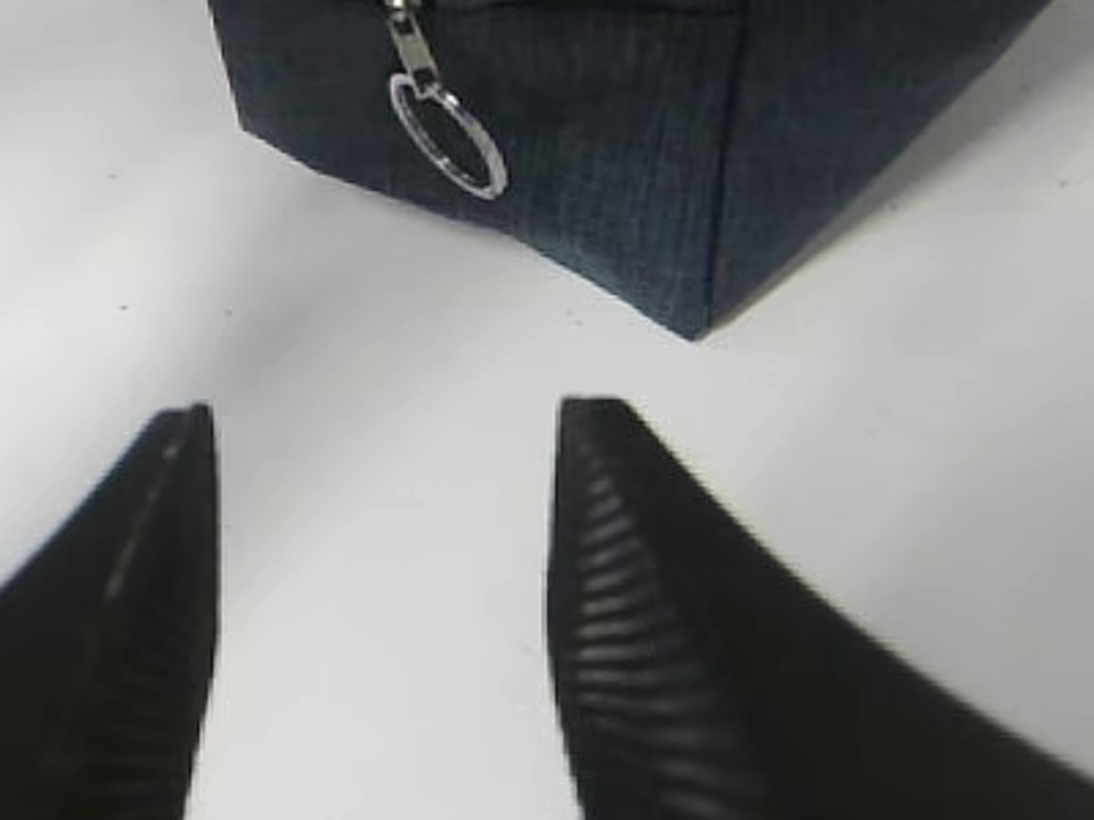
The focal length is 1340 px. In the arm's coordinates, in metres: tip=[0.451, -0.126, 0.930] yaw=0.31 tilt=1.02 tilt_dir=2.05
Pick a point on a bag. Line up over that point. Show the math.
Bag: pixel (619, 1)
Going straight down, the gripper lands at: (593, 794)
Offset right in the picture ≈ 0.026 m
Offset up in the picture ≈ 0.102 m
Picture right, in the arm's axes = (cos(yaw), sin(yaw)) = (cos(0.31), sin(0.31)) = (0.952, 0.305)
Picture up, in the arm's axes = (-sin(yaw), cos(yaw)) = (-0.305, 0.952)
Move = offset right * picture right + offset up * picture up = 0.026 * (0.952, 0.305) + 0.102 * (-0.305, 0.952) = (-0.006, 0.105) m
New position = tip + move = (0.451, -0.126) + (-0.006, 0.105) = (0.445, -0.021) m
Length of the move = sqrt((-0.006)^2 + 0.105^2) = 0.105 m
Lined up before moving (within 0.02 m)? 0.105 >= 0.02, so no
